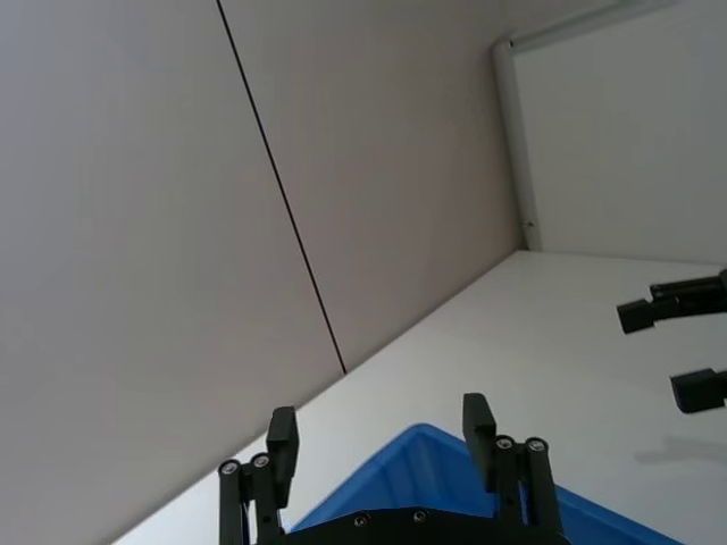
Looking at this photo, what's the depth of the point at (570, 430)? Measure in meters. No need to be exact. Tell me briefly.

The z-distance from the camera to the point at (570, 430) is 0.40 m.

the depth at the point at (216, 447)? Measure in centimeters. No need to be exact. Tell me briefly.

The range from the camera to the point at (216, 447) is 49 cm.

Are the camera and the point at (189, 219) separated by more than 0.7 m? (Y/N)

N.

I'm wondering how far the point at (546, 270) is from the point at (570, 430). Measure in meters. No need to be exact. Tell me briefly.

The real-world distance between the point at (570, 430) and the point at (546, 270) is approximately 0.36 m.

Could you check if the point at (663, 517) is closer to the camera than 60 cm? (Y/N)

Y.

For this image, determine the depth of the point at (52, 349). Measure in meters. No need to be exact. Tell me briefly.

The range from the camera to the point at (52, 349) is 0.39 m.

